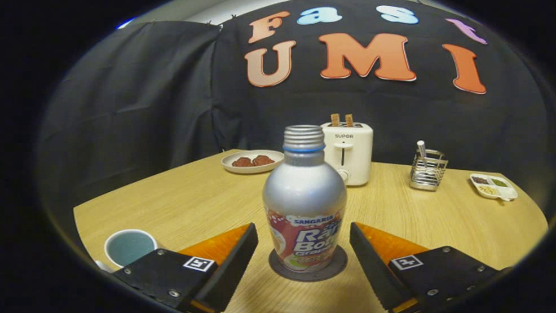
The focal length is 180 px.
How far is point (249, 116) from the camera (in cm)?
94.2
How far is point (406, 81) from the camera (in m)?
0.54
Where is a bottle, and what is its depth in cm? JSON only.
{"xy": [304, 202], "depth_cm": 12.6}
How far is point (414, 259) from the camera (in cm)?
7.0
